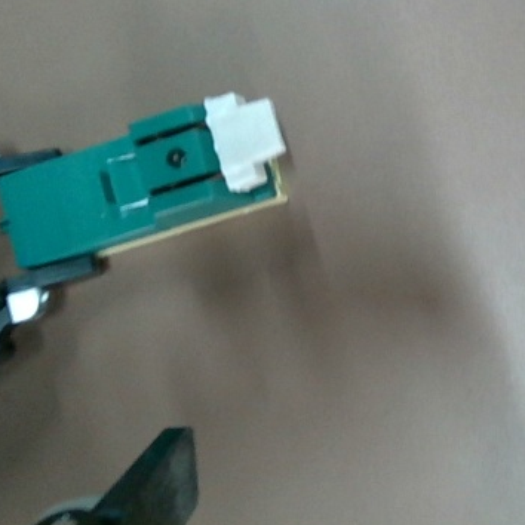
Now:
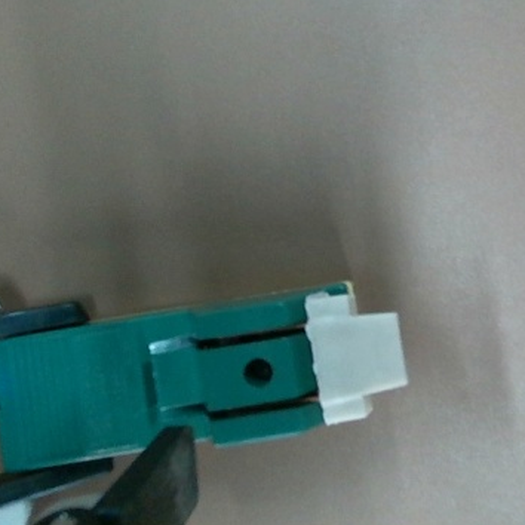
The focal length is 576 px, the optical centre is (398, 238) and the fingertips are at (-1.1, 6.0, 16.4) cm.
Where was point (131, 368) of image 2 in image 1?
[94, 181]
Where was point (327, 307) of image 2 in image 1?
[220, 105]
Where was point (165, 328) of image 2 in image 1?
[116, 148]
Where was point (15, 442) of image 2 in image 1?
[23, 246]
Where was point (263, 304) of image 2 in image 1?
[175, 109]
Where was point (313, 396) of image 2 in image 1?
[218, 171]
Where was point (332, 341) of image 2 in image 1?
[226, 127]
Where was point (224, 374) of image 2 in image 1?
[152, 163]
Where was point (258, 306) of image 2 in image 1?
[171, 110]
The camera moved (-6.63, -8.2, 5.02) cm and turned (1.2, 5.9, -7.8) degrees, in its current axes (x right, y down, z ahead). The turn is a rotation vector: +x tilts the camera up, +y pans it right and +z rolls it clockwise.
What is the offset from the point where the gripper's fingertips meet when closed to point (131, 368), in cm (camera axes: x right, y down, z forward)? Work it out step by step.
In image 1: (94, 181)
Lens distortion: small
Corrected for the turn = (94, 181) rotated by (-1.2, -5.9, 7.8) degrees = (25, 143)
Shift in y = 143 - 368 = -225 px
Pixels from centre = 143 - 238 = -95 px
Depth = (focal length × move down - pixels from centre × move ahead) / shift = (576 × (-8.2) - (-95) × 5.02) / (-225) = (-4723.2 - (-476.9)) / (-225) = -4246.3 / (-225) = 18.9 cm
Right of the camera = (x - centre x) × depth / focal length = (131 - 398) × 18.9 / 576 = -8.8 cm
Down from the camera = (y - centre y) × depth / focal length = (368 - 238) × 18.9 / 576 = 4.3 cm
From the fingertips = (right, down, depth) - fingertips = (-8.8, 4.3, 18.9) - (-1.1, 6.0, 16.4) = (-7.7, -1.7, 2.5) cm
If I closed now, would that point be between the fingertips? no
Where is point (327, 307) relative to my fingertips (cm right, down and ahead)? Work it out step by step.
In image 1: (220, 105)
Lens distortion: small
Corrected for the turn = (220, 105) rotated by (-1.2, -5.9, 7.8) degrees = (174, 85)
Shift in y = 85 - 307 = -222 px
Pixels from centre = 85 - 238 = -153 px
Depth = (focal length × move down - pixels from centre × move ahead) / shift = (576 × (-8.2) - (-153) × 5.02) / (-222) = (-4723.2 - (-768.06)) / (-222) = -3955.14 / (-222) = 17.8 cm
Right of the camera = (x - centre x) × depth / focal length = (327 - 398) × 17.8 / 576 = -2.2 cm
Down from the camera = (y - centre y) × depth / focal length = (307 - 238) × 17.8 / 576 = 2.1 cm
From the fingertips = (right, down, depth) - fingertips = (-2.2, 2.1, 17.8) - (-1.1, 6.0, 16.4) = (-1.1, -3.9, 1.4) cm
If I closed now, would that point be between the fingertips? no
